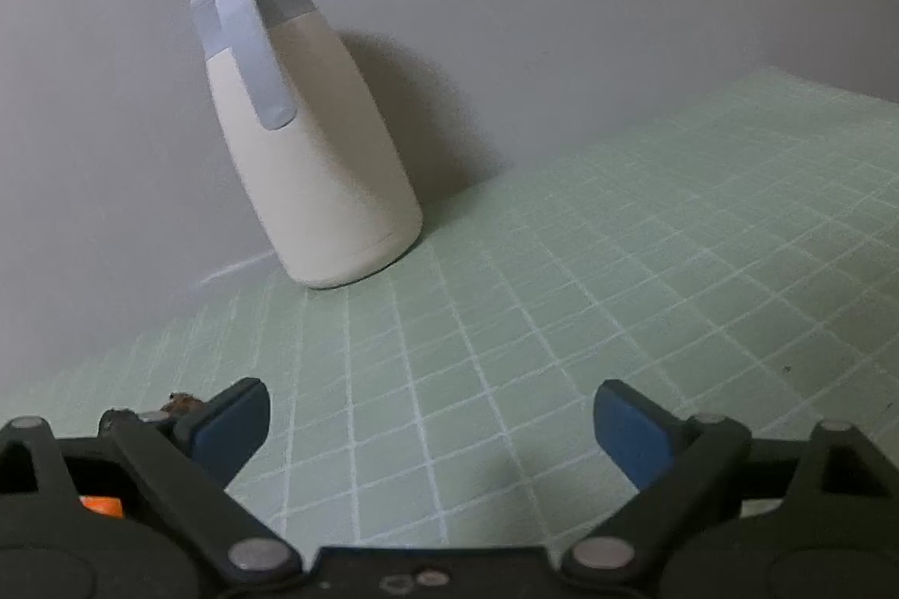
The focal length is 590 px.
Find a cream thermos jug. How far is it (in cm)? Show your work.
Location: (315, 156)
Opposite edges: (230, 150), (366, 87)
Size in the image = sqrt((366 - 230)^2 + (150 - 87)^2) = 150 px
Actual size: about 11.8 cm
Distance = focal length * actual size / size in the image = 590 * 11.8 / 150 = 46.4 cm
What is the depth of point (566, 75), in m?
0.55
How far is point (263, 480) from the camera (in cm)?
27.6
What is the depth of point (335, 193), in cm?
43.6
